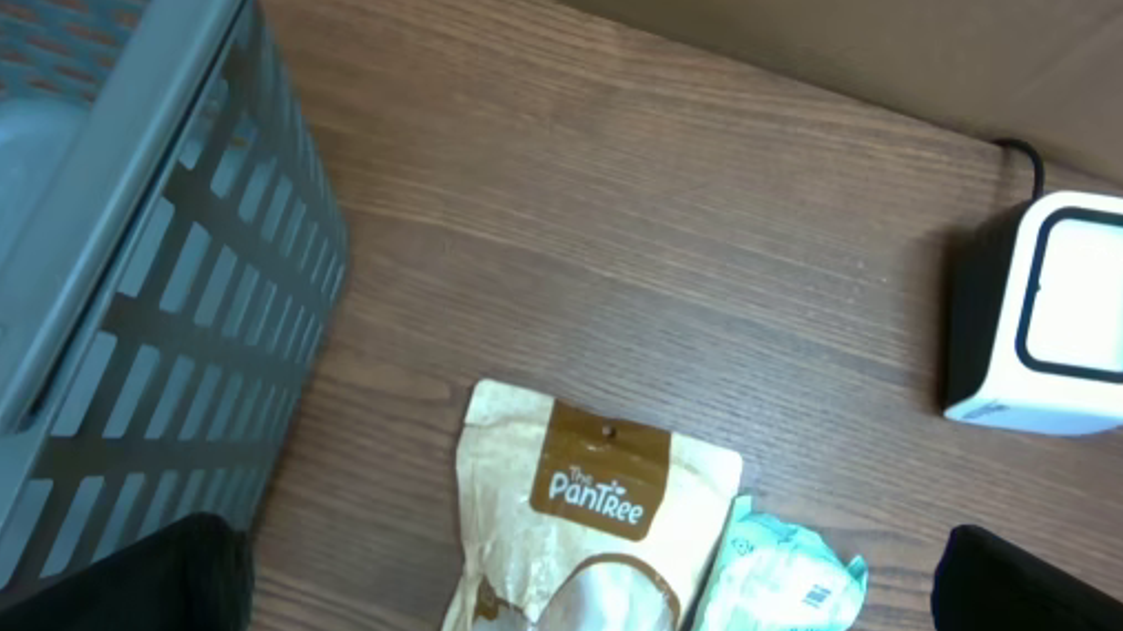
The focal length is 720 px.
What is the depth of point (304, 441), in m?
0.396
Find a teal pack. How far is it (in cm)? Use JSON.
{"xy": [785, 596], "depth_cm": 37.3}
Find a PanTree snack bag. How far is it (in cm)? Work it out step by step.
Pixel: (596, 492)
Edge pixels: (464, 542), (692, 599)
Apparent size = √((692 - 464)² + (599 - 542)²) = 235 px
True size ≈ 12.2 cm
Distance = focal length × true size / apparent size = 720 × 12.2 / 235 = 37.4 cm
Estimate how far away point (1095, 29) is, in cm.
35.8
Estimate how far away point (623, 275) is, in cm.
42.7
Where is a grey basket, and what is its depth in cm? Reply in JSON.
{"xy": [114, 235], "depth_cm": 14.9}
